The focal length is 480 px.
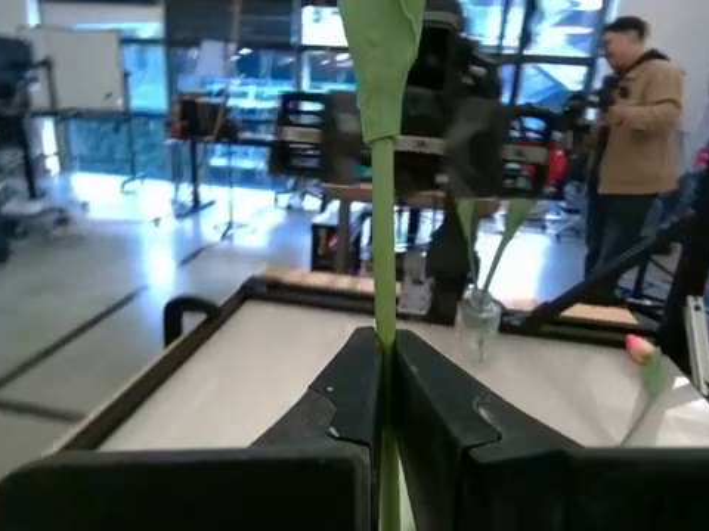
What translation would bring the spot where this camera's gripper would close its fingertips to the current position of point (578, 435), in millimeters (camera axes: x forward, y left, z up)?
(459, -258, -182)

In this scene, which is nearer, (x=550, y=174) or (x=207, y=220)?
(x=550, y=174)

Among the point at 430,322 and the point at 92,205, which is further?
the point at 92,205

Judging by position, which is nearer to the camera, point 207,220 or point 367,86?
point 367,86

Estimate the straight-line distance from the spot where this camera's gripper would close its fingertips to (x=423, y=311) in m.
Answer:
0.739

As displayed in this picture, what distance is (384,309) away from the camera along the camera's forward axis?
0.347 feet

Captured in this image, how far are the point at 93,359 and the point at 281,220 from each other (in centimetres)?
263.7

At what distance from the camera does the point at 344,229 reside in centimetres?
214.3

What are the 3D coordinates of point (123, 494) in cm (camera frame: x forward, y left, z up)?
(3.5, 1.7, -1.7)

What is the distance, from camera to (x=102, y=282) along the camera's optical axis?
2.972m

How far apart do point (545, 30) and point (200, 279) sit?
3.682 metres

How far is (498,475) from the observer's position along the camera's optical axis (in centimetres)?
4.9

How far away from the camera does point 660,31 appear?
365.5 centimetres

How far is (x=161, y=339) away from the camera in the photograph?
235.7 centimetres

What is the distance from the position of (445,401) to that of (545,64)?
16.213 feet

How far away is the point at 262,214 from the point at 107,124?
178.6 cm

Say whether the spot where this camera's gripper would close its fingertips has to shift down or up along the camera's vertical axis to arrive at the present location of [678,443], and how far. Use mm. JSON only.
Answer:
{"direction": "down", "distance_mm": 190}

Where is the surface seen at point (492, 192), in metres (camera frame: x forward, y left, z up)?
(0.300, -0.086, 0.045)

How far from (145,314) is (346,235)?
1.264m

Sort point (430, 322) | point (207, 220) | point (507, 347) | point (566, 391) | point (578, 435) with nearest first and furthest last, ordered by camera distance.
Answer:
point (578, 435) → point (566, 391) → point (507, 347) → point (430, 322) → point (207, 220)

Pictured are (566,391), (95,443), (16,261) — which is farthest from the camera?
(16,261)

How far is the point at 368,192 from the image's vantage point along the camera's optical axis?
2.033m

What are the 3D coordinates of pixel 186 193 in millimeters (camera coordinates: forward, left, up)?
(4799, 1701, 726)

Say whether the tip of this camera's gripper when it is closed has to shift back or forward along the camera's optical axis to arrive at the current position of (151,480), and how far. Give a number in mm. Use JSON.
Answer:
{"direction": "back", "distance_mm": 75}

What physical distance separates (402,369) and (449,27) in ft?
0.944

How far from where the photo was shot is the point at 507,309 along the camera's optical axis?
2.858ft

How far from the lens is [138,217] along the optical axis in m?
4.372
